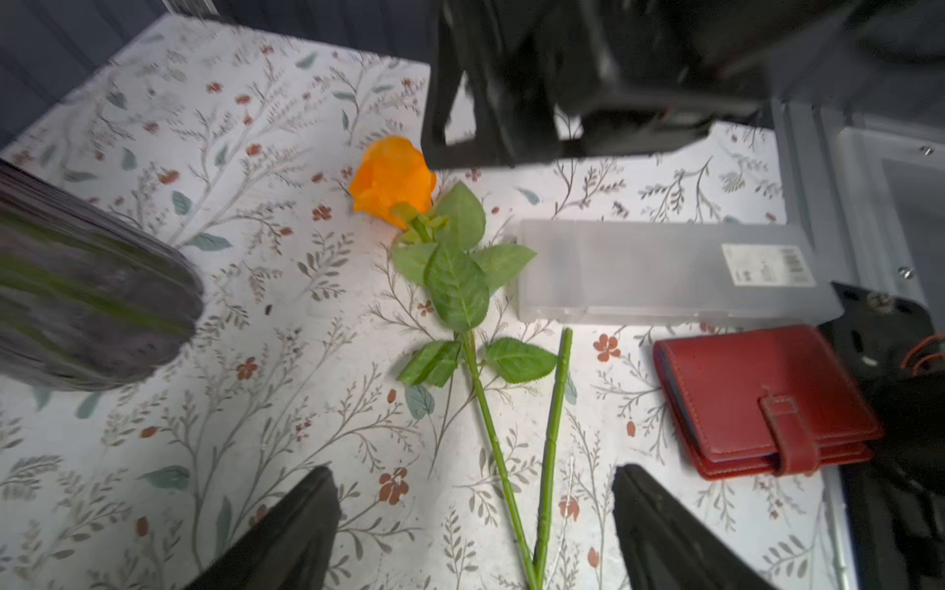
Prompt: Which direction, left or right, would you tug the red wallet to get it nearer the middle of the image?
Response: left

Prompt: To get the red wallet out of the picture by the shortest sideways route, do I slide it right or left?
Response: right

